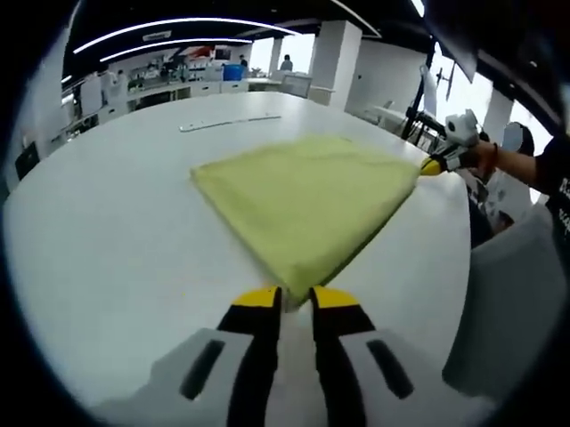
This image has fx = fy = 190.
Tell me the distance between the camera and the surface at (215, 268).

14.2 centimeters

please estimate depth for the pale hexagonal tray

This image doesn't seem to have a pale hexagonal tray in it.

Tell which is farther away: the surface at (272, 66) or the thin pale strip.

the surface at (272, 66)

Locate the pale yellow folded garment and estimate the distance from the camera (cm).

(308, 199), 22.1 centimeters

